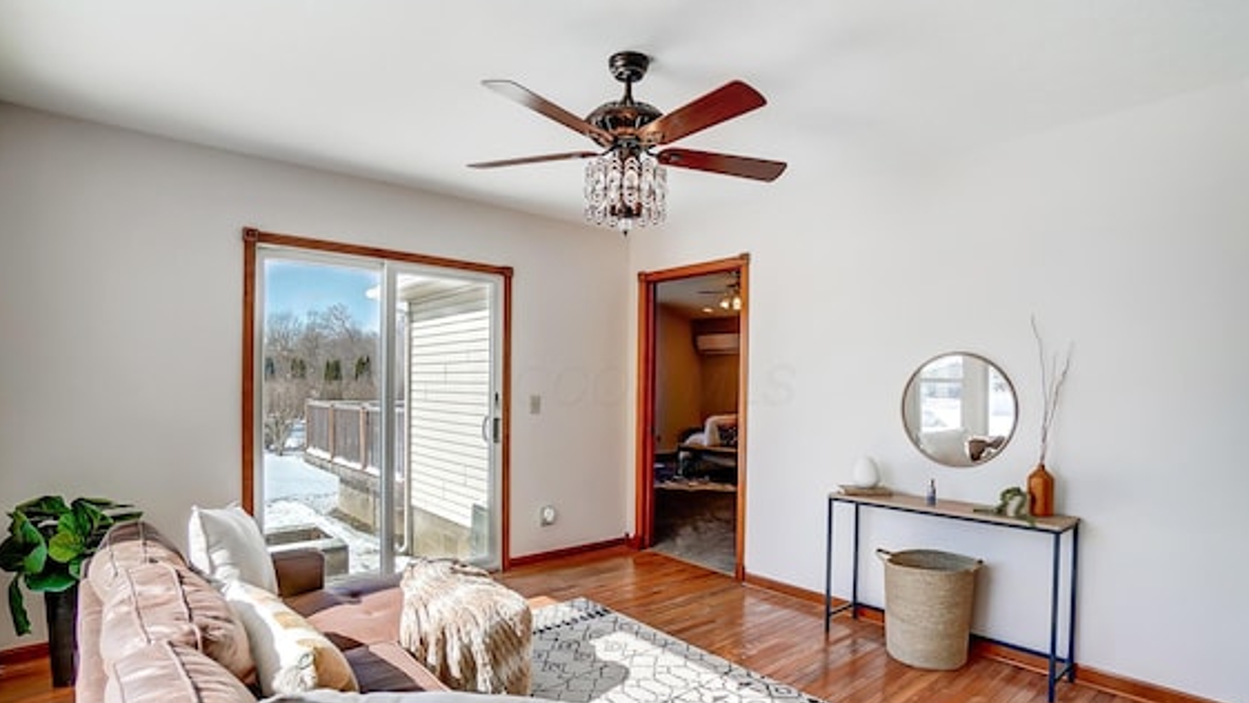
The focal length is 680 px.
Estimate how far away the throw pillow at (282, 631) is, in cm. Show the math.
Edge pixels: (222, 585), (358, 690)
Actual size ≈ 39.1 cm
Size in pixels = √((358 − 222)² + (690 − 585)²) = 172 px
Distance from the camera = focal length × actual size ÷ size in pixels = 680 × 39.1 ÷ 172 = 154.6 cm
